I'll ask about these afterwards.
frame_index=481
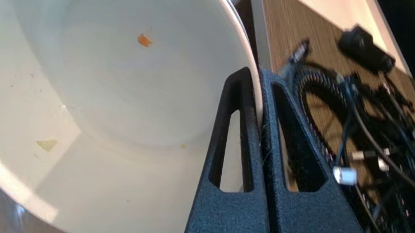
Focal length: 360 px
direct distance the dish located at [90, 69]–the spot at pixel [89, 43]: 1.4 cm
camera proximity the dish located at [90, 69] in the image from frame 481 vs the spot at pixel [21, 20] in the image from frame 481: The spot at pixel [21, 20] in the image from frame 481
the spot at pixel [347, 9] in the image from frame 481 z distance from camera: 54.7 cm
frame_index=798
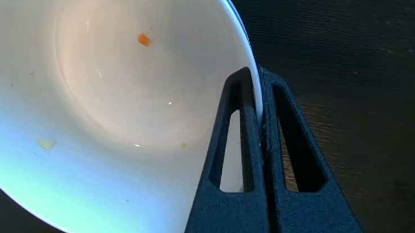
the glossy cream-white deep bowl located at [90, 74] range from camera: 17.4 cm
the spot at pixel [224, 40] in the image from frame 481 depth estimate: 14.5 cm
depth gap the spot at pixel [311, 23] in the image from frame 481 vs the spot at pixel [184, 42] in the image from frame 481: 28.4 cm
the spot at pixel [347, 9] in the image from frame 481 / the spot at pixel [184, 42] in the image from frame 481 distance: 47.0 cm
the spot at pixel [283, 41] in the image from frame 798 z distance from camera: 16.6 cm
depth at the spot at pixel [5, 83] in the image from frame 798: 15.7 cm
